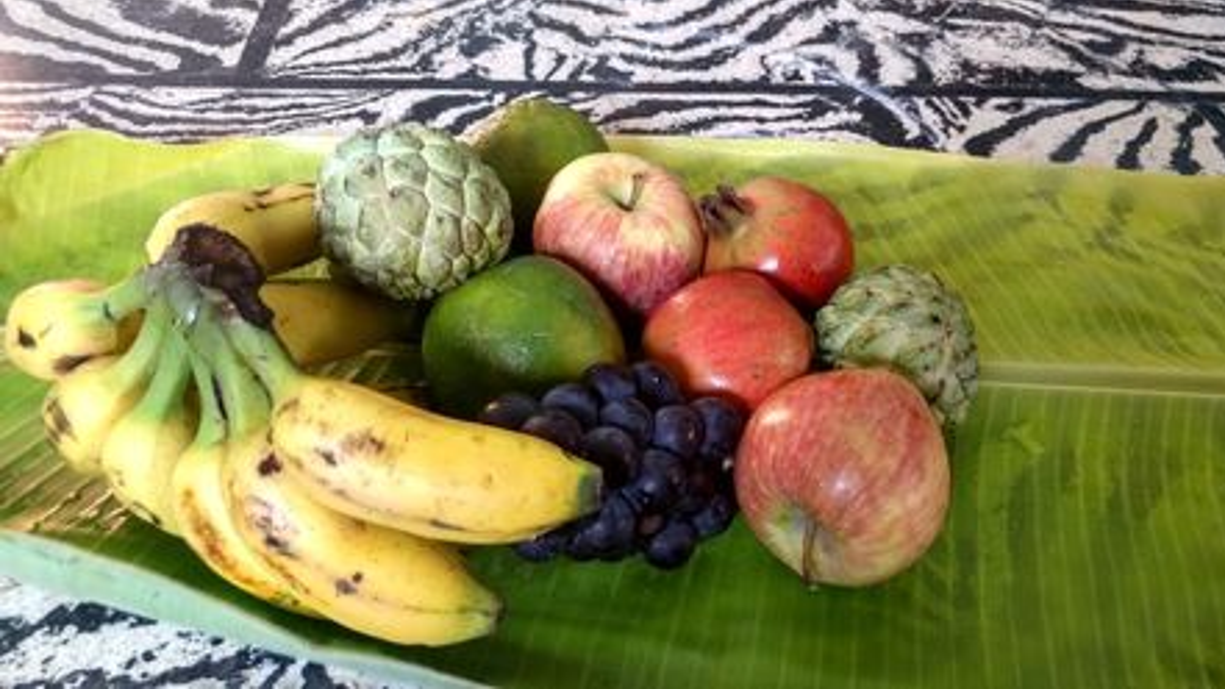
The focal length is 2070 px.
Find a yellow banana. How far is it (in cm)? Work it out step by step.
Location: (426, 465)
Edges: (273, 426), (593, 509)
Size in the image = sqrt((593 - 273)**2 + (509 - 426)**2) = 331 px
Real size ~ 11.5 cm
Depth = focal length * real size / size in the image = 2070 * 11.5 / 331 = 71.9 cm
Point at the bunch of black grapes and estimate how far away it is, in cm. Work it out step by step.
Location: (634, 462)
Edges: (512, 393), (731, 520)
Size in the image = sqrt((731 - 512)**2 + (520 - 393)**2) = 253 px
Real size ~ 9.7 cm
Depth = focal length * real size / size in the image = 2070 * 9.7 / 253 = 79.4 cm
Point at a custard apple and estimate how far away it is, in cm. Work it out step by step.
Location: (412, 209)
Edges: (318, 187), (509, 240)
Size in the image = sqrt((509 - 318)**2 + (240 - 187)**2) = 198 px
Real size ~ 8.2 cm
Depth = focal length * real size / size in the image = 2070 * 8.2 / 198 = 85.7 cm
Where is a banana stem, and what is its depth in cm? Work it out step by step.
Location: (206, 393)
Edges: (195, 323), (215, 443)
Size in the image = sqrt((215 - 195)**2 + (443 - 323)**2) = 122 px
Real size ~ 4.3 cm
Depth = focal length * real size / size in the image = 2070 * 4.3 / 122 = 73.0 cm
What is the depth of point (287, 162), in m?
1.049
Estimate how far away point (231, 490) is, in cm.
73.0
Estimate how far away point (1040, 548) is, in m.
0.846
